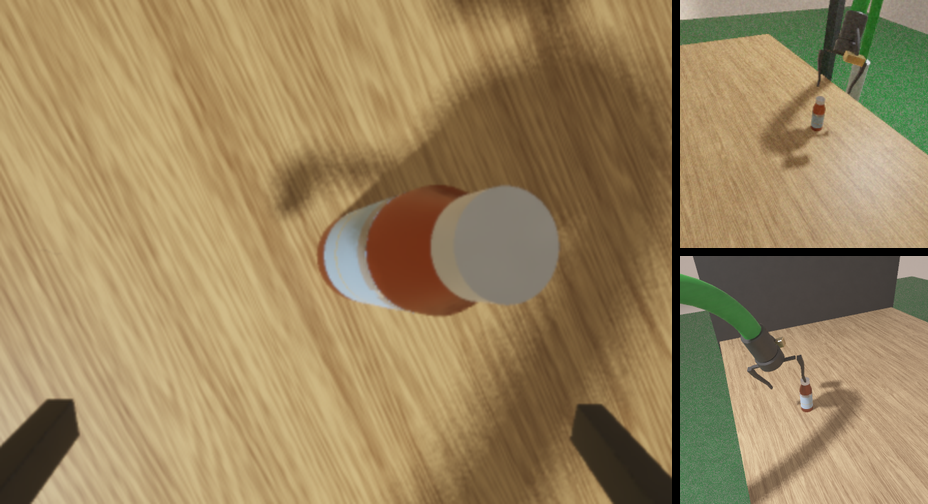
Work out how far the bottle at column 440, row 250 is from the point at column 487, row 10.
The distance is about 0.191 m.
depth from camera for the bottle at column 440, row 250
Looks like 0.136 m.
I'm wondering how far the point at column 630, row 255 is from the point at column 134, row 386.
Close to 0.263 m.
Is distance camera to the point at column 134, row 386 smaller than 0.53 m? Answer yes or no.
Yes
Along the viewing direction, how far away is the point at column 450, row 6?
The depth is 0.268 m.
Roughly how far is the point at column 401, row 38 from the point at column 315, row 91 in the actual scene?
Around 0.053 m.
Checking: how far is the point at column 401, row 38 from my camera right now?
Estimated at 0.261 m.
What distance separates the point at column 315, row 91 from the camera?
The point at column 315, row 91 sits about 0.249 m away.
